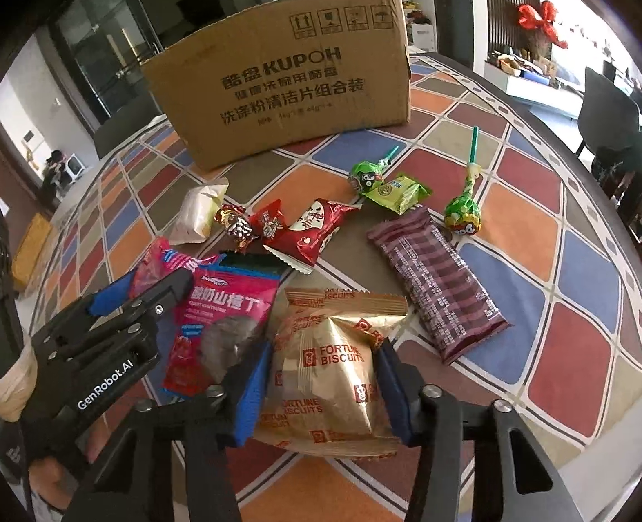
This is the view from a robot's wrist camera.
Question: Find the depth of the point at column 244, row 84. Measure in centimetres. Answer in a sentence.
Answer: Along the camera's viewing axis, the point at column 244, row 84 is 17.2 cm out.

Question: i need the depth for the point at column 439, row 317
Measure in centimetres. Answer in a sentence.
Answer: From the lens, the point at column 439, row 317 is about 11.6 cm away.

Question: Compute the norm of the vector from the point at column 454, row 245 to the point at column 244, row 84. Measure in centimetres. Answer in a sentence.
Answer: The point at column 454, row 245 and the point at column 244, row 84 are 20.9 cm apart.

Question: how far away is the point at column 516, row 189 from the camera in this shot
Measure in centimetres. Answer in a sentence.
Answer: The z-distance from the camera to the point at column 516, row 189 is 15.7 cm.

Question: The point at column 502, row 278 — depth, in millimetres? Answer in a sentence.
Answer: Seen from the camera, the point at column 502, row 278 lies at a depth of 124 mm.

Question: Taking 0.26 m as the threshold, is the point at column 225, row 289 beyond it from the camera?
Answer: no

